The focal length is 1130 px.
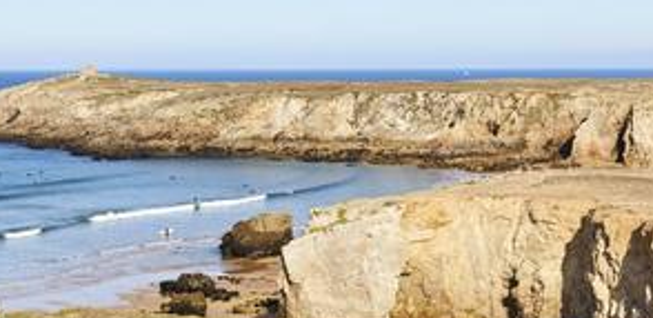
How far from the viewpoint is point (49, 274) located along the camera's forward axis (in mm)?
54929

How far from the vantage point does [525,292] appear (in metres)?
41.7

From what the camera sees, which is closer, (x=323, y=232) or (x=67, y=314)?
(x=67, y=314)

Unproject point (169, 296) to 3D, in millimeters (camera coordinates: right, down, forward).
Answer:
(-6943, 6118, 49581)

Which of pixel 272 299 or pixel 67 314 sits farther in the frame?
pixel 272 299

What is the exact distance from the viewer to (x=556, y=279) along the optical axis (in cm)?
4132

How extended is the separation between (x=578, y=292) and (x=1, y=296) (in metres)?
24.9

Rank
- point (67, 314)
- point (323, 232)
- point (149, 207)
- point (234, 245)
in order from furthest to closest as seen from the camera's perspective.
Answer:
point (149, 207), point (234, 245), point (323, 232), point (67, 314)

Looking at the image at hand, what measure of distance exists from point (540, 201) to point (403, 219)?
16.6 ft

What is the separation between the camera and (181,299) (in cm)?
4701

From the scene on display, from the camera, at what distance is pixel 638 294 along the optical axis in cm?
3685

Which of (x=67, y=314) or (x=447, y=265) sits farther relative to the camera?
(x=447, y=265)

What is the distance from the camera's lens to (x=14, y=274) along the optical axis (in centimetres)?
5455

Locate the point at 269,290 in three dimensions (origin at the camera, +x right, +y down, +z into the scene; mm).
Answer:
(-2606, 6003, 51584)

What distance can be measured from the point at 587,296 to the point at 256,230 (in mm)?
24994

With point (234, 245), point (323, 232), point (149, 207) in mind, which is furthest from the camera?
point (149, 207)

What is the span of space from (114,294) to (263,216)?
13.1 metres

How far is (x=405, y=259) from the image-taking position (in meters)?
42.2

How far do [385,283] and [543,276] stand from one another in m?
5.60

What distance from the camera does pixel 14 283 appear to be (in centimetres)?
5244

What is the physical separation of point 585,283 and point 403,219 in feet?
22.2

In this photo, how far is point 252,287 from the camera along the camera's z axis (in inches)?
2058

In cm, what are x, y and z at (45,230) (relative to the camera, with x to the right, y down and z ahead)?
(-1724, 437, 6797)
